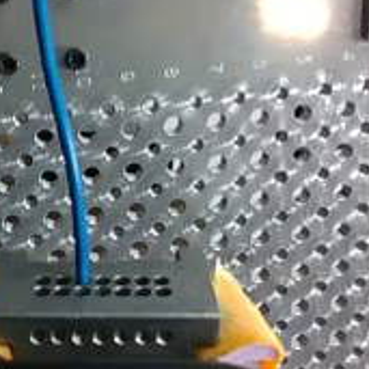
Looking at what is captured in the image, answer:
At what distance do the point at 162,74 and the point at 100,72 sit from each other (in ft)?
0.093

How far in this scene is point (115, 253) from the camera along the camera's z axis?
317mm

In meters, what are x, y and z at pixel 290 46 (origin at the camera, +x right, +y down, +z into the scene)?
(0.047, -0.062, 0.304)

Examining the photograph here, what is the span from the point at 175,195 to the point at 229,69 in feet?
0.207

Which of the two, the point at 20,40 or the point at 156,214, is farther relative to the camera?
the point at 156,214

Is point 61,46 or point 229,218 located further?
point 229,218

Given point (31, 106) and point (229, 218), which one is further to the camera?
point (229, 218)

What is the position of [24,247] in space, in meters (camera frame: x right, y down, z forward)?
(-0.077, 0.030, 0.306)

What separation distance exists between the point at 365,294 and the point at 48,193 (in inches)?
6.70

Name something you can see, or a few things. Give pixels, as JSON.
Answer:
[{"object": "grey connector", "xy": [104, 303]}]

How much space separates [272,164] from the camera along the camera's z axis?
31.8 cm

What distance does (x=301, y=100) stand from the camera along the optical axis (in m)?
0.312

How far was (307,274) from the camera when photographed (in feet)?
1.111

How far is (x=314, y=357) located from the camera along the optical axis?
35.6 centimetres

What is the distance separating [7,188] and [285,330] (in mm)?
161

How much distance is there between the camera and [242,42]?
0.299 meters

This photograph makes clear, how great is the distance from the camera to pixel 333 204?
1.082 ft

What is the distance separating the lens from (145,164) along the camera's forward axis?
0.306 m
